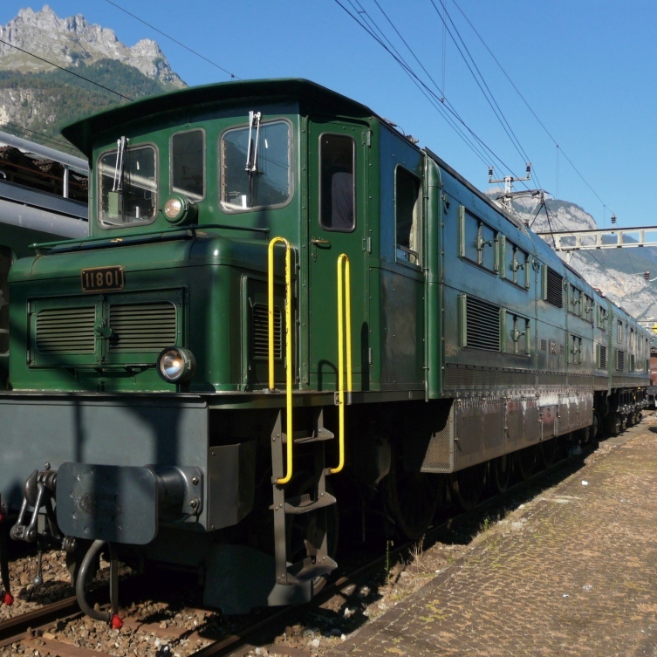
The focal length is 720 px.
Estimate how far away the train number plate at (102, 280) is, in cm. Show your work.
Edge pixels: (81, 281), (124, 278)
True span ≈ 28.1 cm
Span in pixels = sqrt((124 - 81)^2 + (281 - 278)^2) = 43 px
Distance from the camera = focal length * true span / span in pixels = 720 * 28.1 / 43 = 470.5 cm
